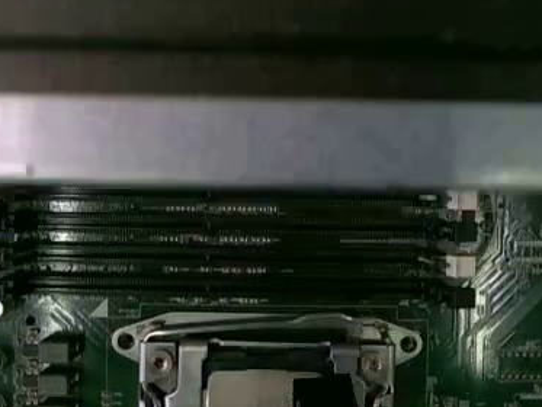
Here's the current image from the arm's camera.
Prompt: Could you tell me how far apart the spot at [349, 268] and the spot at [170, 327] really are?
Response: The segment joining the spot at [349, 268] and the spot at [170, 327] has a length of 62 mm.

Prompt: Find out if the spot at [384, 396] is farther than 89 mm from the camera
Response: yes

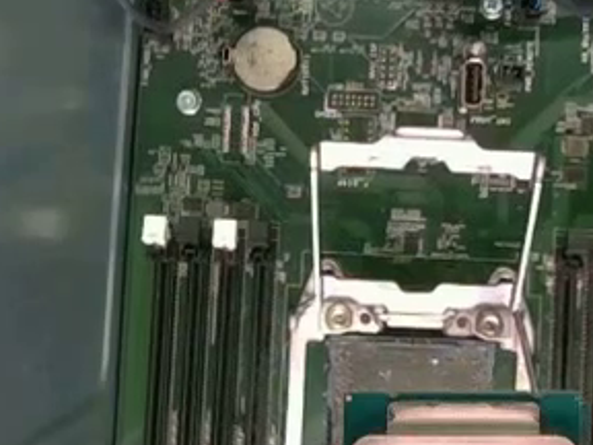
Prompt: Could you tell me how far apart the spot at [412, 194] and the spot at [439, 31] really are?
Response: The segment joining the spot at [412, 194] and the spot at [439, 31] has a length of 53 mm.

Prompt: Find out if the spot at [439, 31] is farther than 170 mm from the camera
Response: yes

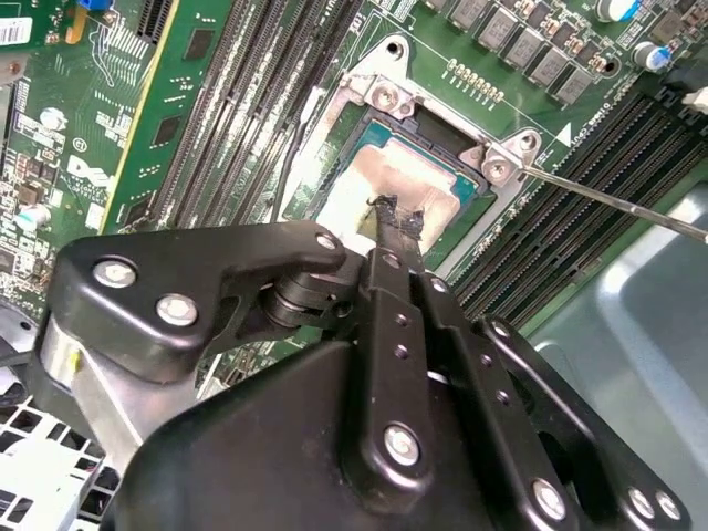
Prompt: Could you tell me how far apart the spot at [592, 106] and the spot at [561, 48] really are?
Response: The segment joining the spot at [592, 106] and the spot at [561, 48] has a length of 23 mm.

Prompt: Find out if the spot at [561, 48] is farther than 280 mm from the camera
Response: no

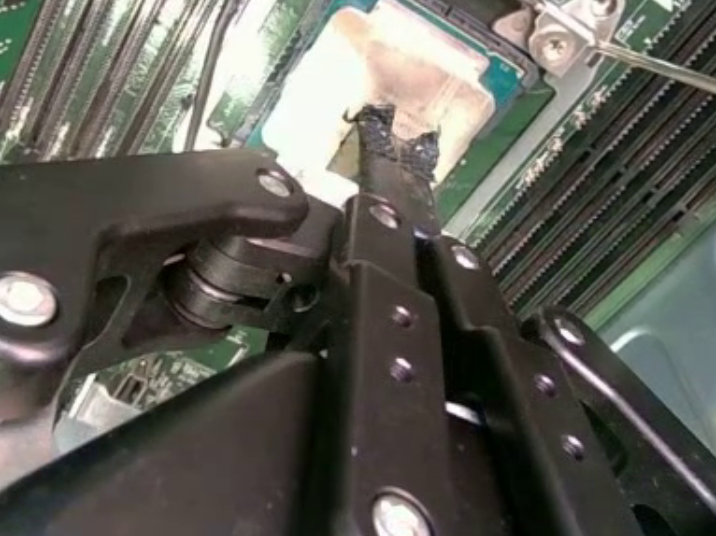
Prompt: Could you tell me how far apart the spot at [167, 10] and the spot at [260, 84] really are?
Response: The segment joining the spot at [167, 10] and the spot at [260, 84] has a length of 27 mm.

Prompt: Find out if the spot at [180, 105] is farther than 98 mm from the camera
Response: yes

